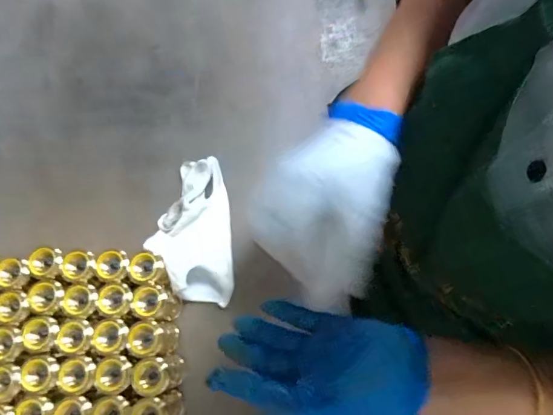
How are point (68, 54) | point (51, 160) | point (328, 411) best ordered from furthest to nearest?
1. point (68, 54)
2. point (51, 160)
3. point (328, 411)

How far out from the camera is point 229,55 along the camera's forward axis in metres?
0.494

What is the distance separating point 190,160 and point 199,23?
7.40 inches

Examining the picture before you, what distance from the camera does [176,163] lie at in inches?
18.31

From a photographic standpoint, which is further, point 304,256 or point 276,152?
point 276,152

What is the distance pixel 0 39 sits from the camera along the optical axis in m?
0.518

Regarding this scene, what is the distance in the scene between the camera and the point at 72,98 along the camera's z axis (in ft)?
1.640

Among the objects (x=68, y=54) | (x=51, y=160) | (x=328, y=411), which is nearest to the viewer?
(x=328, y=411)

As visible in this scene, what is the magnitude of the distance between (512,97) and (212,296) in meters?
0.308

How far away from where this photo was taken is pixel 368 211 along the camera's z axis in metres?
0.278

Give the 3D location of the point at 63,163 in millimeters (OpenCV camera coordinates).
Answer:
(-246, -51, 468)

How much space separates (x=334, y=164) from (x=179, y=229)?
0.209m

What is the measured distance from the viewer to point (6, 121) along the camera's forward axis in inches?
18.88

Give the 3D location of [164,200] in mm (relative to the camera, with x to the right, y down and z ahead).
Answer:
(-126, -8, 453)

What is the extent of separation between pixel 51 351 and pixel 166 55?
1.166ft

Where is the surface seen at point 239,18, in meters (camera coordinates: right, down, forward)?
(-0.047, -0.240, 0.514)

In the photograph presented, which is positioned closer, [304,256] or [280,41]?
[304,256]

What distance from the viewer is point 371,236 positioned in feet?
0.900

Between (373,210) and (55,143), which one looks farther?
(55,143)

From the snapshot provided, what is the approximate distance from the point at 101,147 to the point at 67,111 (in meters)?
0.070

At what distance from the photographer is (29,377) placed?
34.5cm

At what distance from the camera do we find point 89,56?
51.6 cm

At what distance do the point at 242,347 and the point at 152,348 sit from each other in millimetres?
102
